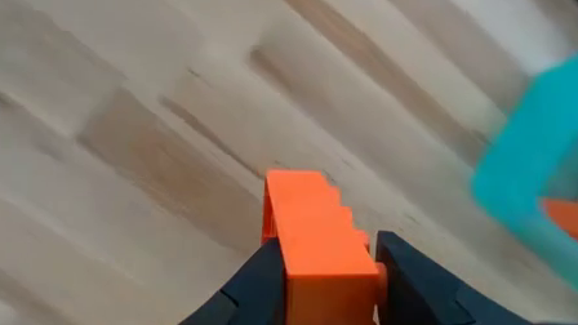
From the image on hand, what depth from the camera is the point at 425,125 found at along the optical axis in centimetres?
26.9

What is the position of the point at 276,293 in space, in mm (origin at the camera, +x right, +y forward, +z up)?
(-2, 74, -23)

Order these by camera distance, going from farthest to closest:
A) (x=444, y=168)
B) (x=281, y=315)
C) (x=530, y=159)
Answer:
(x=444, y=168), (x=530, y=159), (x=281, y=315)

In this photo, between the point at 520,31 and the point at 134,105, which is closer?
the point at 134,105

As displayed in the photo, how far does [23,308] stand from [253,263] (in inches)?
7.40

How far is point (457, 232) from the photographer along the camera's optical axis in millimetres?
276

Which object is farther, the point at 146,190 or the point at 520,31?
the point at 520,31

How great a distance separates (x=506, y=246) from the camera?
286mm

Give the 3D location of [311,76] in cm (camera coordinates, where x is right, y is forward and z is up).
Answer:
(1.3, 25.0, 5.0)

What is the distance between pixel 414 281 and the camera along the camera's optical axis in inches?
3.01

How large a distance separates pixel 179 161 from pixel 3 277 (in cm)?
10.7

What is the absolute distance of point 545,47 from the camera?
0.958 ft

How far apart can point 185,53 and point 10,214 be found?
0.123m

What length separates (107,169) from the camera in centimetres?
22.3

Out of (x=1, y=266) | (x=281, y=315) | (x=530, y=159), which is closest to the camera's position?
(x=281, y=315)

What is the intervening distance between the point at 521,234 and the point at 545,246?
0.051ft

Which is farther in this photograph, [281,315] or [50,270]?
[50,270]

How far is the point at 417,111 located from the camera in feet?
0.879

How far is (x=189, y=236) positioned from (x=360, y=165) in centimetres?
11.0

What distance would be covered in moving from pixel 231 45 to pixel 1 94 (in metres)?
0.120

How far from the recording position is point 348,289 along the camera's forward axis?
8.3 cm

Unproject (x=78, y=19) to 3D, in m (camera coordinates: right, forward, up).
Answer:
(-0.109, 0.219, 0.074)

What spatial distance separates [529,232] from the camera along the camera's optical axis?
25.8 cm
